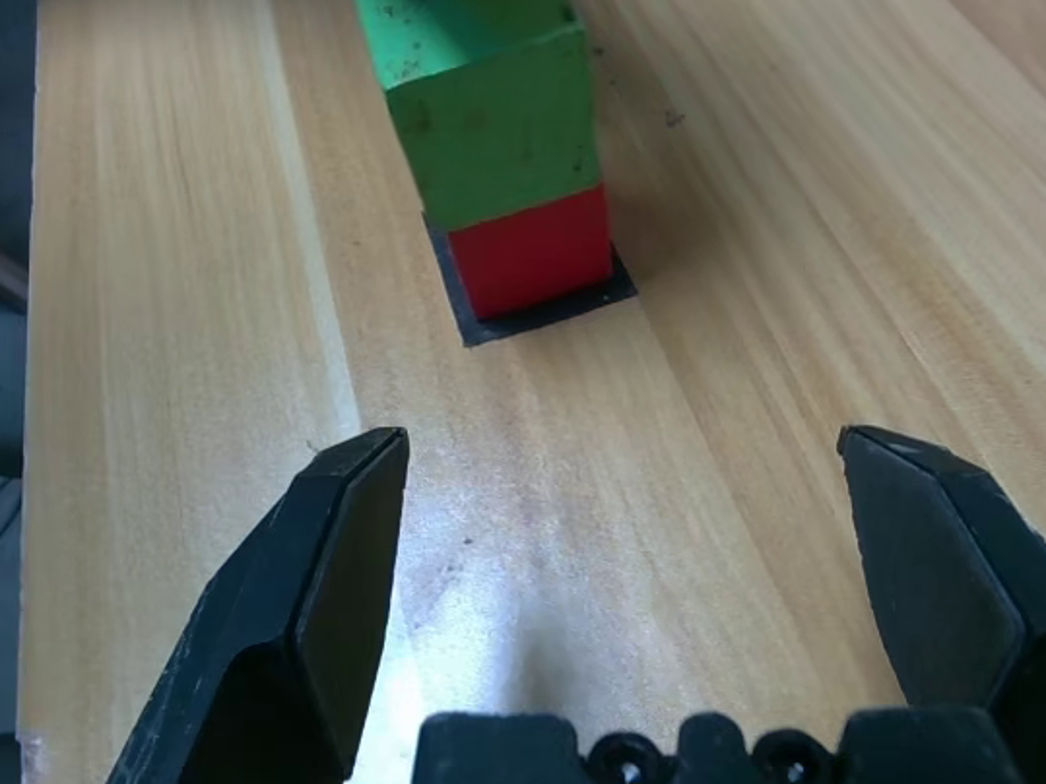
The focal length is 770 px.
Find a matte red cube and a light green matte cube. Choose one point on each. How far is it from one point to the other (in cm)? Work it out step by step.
Matte red cube: at (530, 251), depth ≈ 18.3 cm
Light green matte cube: at (499, 125), depth ≈ 14.8 cm
Difference across the image ≈ 1.8 cm
Depth difference = 18.3 - 14.8 = 3.5 cm
Total distance = √(difference across the image² + depth difference²) = √(1.8² + 3.5²) = 3.9 cm
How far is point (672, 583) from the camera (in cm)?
16.5
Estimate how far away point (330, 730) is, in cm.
8.7
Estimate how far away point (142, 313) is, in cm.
22.1
